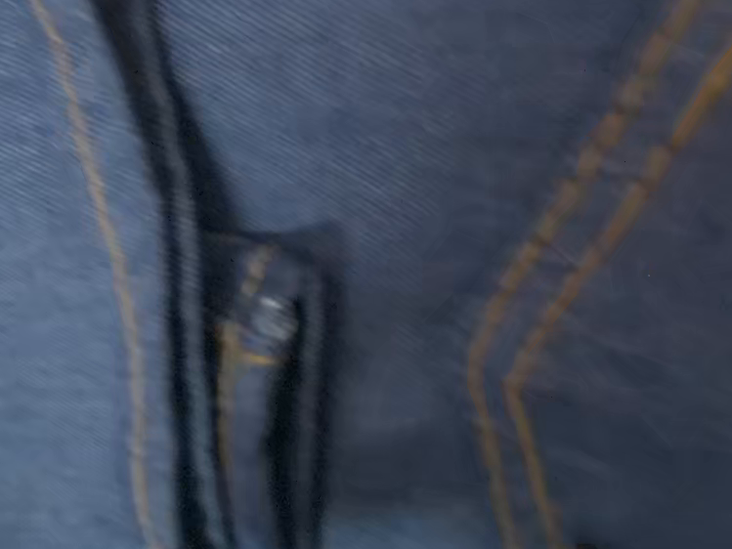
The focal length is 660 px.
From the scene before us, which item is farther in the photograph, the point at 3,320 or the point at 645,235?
the point at 3,320

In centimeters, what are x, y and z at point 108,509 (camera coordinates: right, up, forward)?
(-4.5, -3.8, 12.2)

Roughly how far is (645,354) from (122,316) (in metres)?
0.083

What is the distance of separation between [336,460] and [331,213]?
0.128 feet

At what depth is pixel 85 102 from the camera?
0.335 feet

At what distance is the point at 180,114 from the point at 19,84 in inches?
1.05

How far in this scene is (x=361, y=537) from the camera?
0.112 meters

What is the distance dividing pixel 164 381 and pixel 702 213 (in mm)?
87

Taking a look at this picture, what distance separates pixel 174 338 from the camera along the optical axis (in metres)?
0.111

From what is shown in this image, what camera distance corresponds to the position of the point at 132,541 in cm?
12.1

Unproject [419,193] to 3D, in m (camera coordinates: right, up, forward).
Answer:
(0.008, 0.012, 0.098)

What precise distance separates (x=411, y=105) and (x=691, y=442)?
60 mm

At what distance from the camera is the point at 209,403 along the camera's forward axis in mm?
113

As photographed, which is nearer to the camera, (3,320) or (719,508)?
(719,508)

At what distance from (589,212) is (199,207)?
6.1 centimetres

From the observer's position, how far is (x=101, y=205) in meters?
0.106

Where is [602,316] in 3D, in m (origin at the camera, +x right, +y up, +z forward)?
(0.035, -0.005, 0.096)

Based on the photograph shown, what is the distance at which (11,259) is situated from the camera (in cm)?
11.2

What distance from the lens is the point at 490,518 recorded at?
0.346 ft

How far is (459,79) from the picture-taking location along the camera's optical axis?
9.1 centimetres
